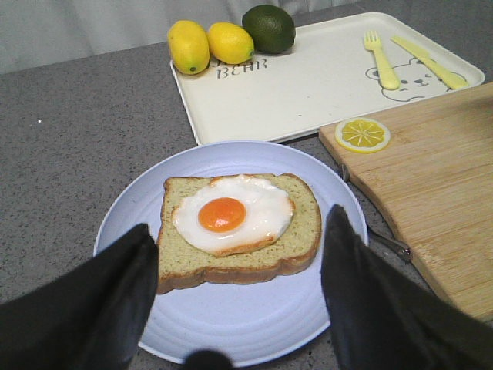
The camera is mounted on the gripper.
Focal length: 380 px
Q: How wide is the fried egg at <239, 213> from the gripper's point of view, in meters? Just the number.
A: 0.105
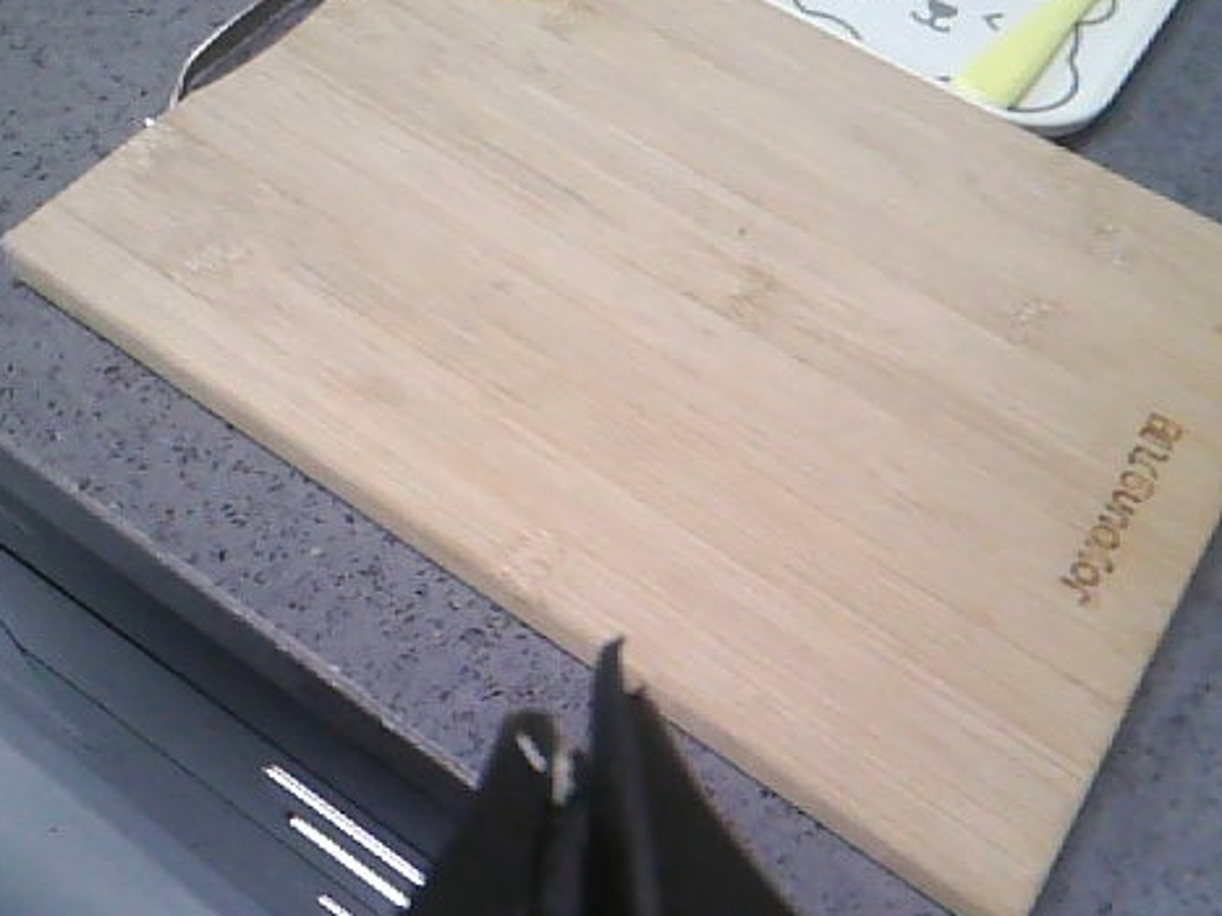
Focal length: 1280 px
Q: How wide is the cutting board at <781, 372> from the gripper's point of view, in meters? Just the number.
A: 0.321
